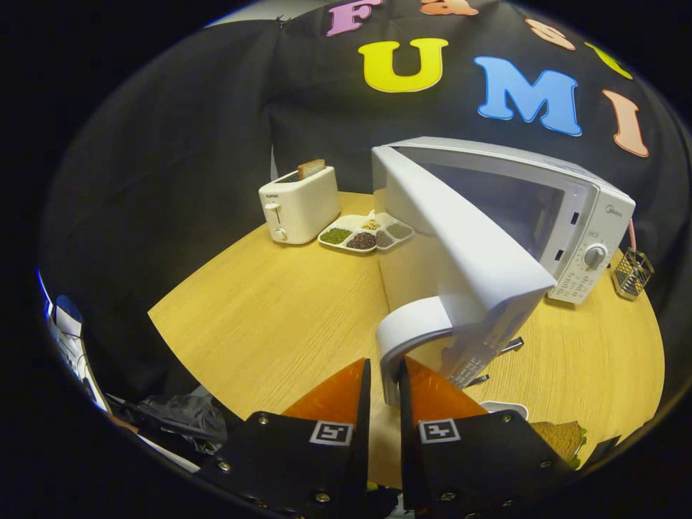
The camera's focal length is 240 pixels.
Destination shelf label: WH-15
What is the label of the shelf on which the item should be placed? WH-15
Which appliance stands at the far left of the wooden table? It is a white toaster.
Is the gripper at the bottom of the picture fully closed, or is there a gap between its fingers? The gripper is slightly open, with a narrow gap between its fingers.
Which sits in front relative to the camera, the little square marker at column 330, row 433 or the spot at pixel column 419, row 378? little square marker at column 330, row 433
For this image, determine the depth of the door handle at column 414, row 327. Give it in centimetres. 10.6
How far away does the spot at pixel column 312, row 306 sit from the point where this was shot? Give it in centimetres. 40.0
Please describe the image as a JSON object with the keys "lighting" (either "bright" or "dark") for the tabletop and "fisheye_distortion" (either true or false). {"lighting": "bright", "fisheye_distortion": true}
